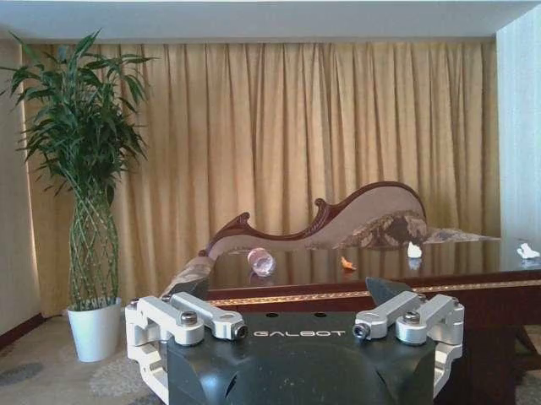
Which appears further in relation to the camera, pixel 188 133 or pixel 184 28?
pixel 188 133

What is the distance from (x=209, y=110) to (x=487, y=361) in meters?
2.59

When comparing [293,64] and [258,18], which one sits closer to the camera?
[258,18]

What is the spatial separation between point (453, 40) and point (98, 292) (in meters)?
3.69

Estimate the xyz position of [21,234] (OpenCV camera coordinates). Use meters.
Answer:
(-2.036, 0.232, 2.690)

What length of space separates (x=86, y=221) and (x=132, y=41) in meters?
1.61

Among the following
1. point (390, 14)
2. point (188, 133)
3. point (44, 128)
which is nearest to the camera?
point (44, 128)

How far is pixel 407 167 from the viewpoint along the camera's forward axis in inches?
121.82

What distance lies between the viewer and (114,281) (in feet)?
7.29

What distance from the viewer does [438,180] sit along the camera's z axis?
315.6 centimetres

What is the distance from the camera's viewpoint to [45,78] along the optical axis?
2054 mm

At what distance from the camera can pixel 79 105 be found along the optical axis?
2.08 metres

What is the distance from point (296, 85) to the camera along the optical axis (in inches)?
117.25

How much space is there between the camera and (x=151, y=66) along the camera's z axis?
9.350 ft

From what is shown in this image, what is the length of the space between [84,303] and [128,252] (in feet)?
2.32

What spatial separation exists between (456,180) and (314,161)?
4.529ft

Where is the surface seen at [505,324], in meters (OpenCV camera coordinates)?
(0.630, 0.319, 0.893)

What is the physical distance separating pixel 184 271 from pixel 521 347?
6.073 feet

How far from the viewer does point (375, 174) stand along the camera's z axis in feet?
10.16

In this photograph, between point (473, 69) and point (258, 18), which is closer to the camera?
point (258, 18)

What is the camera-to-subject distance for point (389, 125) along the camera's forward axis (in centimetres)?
307.9

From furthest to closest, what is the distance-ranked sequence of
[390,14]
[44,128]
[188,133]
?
[188,133], [390,14], [44,128]

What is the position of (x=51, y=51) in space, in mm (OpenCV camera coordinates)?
(-1842, -1301, 2762)
